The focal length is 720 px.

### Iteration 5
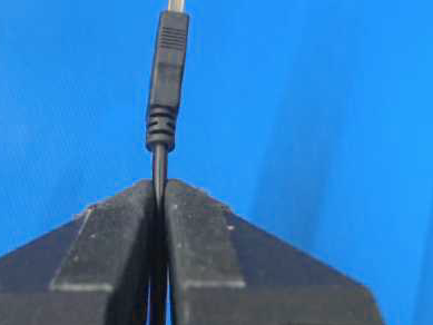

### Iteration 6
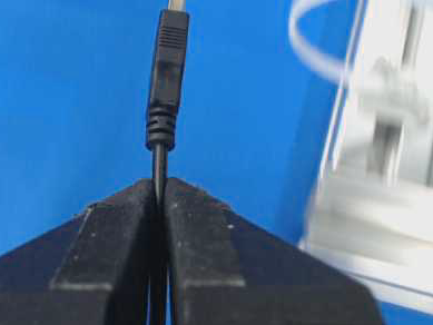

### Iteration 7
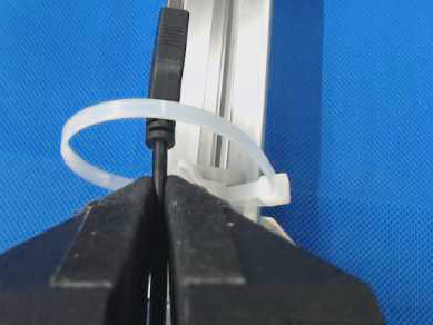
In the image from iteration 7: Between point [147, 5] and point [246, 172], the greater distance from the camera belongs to point [147, 5].
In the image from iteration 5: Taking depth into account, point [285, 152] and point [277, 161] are 0.5 cm apart.
